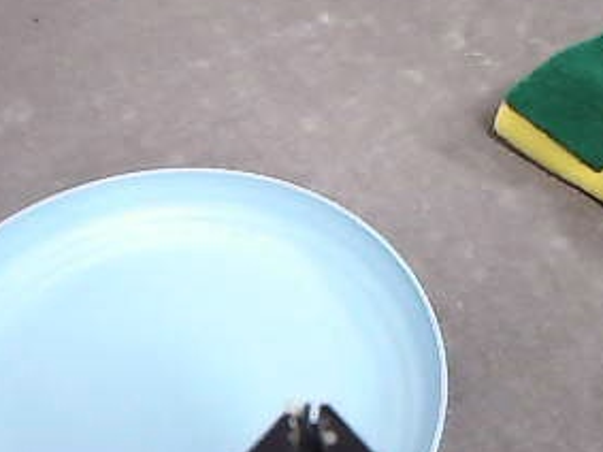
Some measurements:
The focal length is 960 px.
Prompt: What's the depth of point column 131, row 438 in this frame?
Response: approx. 0.345 meters

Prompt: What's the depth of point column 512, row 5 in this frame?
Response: approx. 0.534 meters

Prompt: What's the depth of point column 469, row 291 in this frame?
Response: approx. 0.396 meters

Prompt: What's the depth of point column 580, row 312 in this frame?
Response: approx. 0.387 meters

